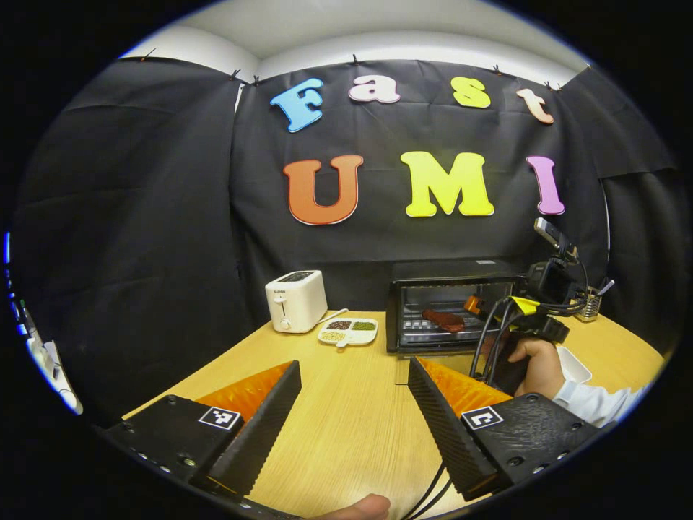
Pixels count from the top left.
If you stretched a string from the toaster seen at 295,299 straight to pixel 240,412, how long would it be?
49.3 cm

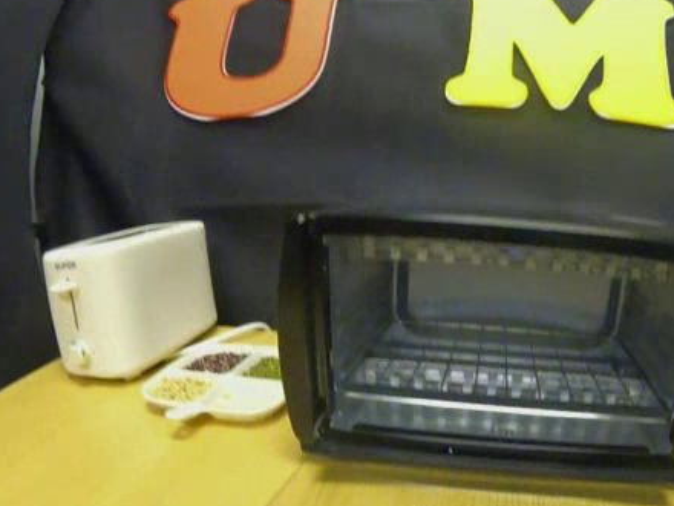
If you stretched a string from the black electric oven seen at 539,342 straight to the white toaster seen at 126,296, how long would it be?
41.6 cm

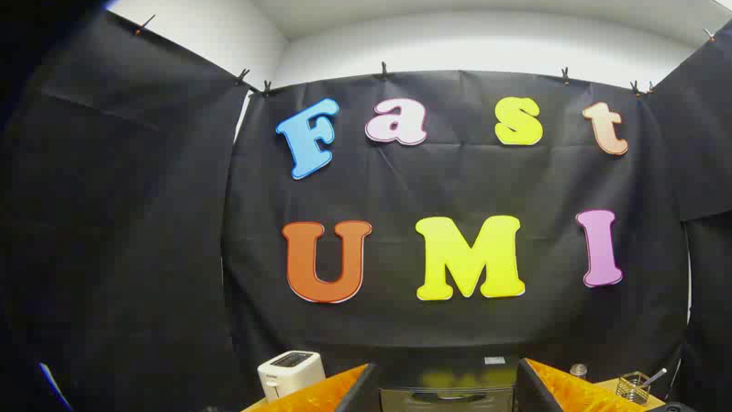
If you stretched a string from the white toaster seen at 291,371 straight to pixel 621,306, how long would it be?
97.4 cm

